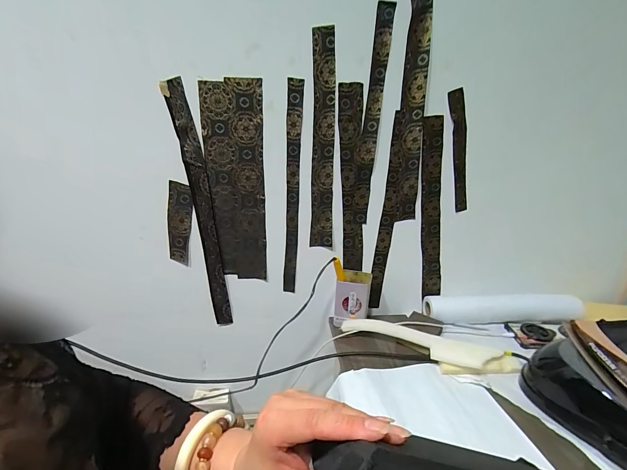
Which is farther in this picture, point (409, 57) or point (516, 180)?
point (516, 180)

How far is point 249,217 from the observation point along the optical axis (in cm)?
65.9

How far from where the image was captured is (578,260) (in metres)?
0.74

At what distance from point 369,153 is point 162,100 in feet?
1.32

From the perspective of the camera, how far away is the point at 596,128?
612 mm

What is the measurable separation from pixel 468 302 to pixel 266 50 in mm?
686

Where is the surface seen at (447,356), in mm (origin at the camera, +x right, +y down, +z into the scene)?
(247, 225, 577)

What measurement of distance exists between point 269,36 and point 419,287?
61.0cm

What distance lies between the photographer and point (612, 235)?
702 millimetres

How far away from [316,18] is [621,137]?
621 millimetres

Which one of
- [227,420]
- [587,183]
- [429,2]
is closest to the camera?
[227,420]

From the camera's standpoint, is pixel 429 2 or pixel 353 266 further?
pixel 353 266

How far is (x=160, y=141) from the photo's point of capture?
0.62 metres

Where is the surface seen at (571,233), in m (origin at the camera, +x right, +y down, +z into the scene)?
(0.594, -0.003, 0.720)

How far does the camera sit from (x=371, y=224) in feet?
2.24

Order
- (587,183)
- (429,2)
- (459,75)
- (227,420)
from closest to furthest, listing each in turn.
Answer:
(227,420), (429,2), (459,75), (587,183)

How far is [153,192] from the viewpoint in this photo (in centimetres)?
65.1

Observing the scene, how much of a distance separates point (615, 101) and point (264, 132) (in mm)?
664

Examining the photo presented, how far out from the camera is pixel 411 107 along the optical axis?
601mm

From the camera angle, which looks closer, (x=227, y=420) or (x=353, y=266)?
(x=227, y=420)

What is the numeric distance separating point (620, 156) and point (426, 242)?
1.328ft

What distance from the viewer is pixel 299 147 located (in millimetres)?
615

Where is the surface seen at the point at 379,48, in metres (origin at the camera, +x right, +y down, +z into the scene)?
(0.120, -0.340, 0.571)
